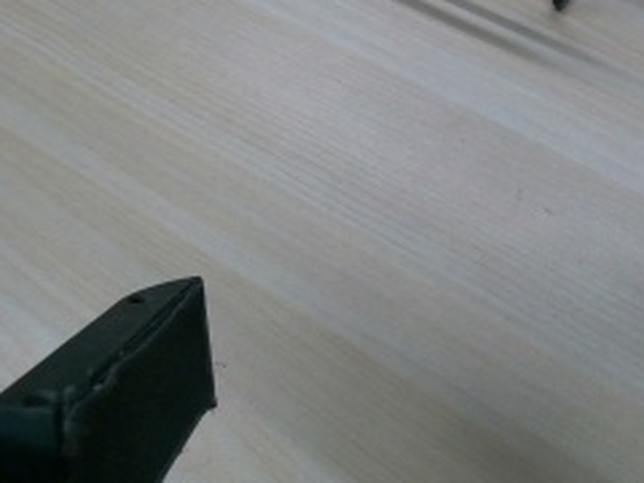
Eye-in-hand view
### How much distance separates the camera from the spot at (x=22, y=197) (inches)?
about 8.2in

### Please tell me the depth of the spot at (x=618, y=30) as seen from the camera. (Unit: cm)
about 17.9cm

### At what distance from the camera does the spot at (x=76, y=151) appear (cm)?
about 21.1cm

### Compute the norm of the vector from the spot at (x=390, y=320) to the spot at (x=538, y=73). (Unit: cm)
about 9.2cm

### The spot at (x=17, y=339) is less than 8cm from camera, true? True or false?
false

